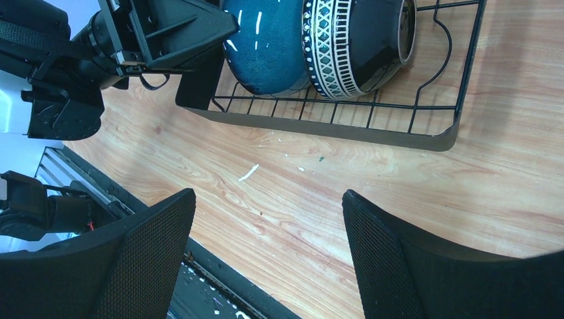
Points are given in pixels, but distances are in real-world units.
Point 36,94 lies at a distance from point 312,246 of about 31.4 centimeters.
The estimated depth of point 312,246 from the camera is 28.8 centimeters.
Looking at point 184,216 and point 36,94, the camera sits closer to point 184,216.
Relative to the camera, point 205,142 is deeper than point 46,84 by 12.2 centimeters.
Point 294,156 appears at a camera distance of 32.0 centimeters.
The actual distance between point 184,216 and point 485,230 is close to 22.1 centimeters.
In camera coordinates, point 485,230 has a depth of 21.7 centimeters.
